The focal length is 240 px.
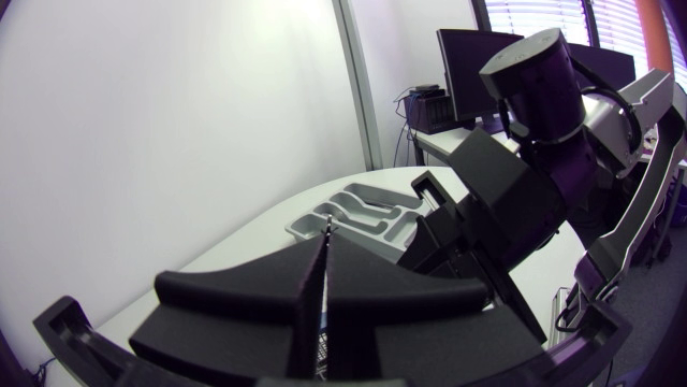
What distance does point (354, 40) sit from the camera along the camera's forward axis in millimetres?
793

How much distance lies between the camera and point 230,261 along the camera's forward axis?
23.89 inches

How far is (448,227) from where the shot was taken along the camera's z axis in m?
0.14

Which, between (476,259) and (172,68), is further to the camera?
(172,68)

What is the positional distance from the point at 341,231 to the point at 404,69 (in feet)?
5.20

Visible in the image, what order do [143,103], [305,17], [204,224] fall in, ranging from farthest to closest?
[305,17] → [204,224] → [143,103]

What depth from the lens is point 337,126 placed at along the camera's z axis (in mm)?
1160

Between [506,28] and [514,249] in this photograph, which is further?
[506,28]

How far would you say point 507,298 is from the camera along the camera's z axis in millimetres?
95

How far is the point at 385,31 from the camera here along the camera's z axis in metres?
1.48

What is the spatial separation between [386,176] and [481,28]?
5.438 feet

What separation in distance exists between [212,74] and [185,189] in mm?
367

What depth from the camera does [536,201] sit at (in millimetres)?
82

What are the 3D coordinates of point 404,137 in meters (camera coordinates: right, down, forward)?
(0.475, -0.256, 1.573)

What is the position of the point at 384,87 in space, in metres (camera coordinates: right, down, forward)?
(0.335, -0.571, 1.492)

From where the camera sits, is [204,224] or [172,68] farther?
[204,224]

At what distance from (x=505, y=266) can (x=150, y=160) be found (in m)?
0.75

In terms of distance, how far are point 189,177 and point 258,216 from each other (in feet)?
0.98

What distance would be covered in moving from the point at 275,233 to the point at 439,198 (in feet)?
1.99

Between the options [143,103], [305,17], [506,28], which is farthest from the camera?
[506,28]

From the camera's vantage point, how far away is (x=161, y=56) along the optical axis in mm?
513

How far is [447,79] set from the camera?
0.99m

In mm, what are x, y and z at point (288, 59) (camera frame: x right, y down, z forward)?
(-180, -461, 885)
